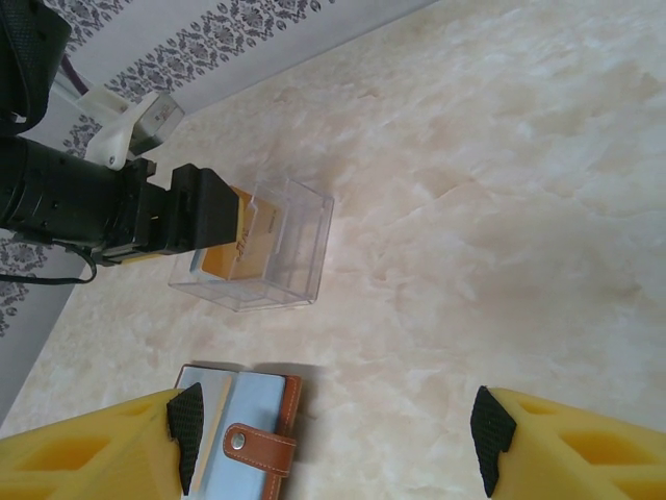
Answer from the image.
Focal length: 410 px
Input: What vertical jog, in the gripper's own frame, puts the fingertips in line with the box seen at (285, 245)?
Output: down by 9.0 centimeters
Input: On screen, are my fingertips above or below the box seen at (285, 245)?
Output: below
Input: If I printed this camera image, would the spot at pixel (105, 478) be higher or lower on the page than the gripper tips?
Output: lower
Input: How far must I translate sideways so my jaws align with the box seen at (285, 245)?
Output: left by 4.5 centimeters
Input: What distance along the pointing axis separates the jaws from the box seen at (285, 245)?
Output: about 28.9 centimeters
